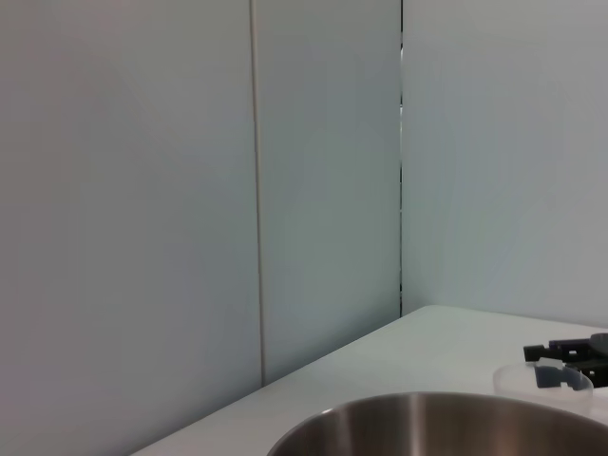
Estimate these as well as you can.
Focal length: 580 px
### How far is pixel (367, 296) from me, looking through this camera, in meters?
0.868

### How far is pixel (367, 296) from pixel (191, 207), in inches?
15.6

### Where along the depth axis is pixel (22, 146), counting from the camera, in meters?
0.415

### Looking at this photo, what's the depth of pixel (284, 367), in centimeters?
68.9

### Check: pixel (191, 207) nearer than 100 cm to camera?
Yep

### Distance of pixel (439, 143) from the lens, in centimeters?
90.9

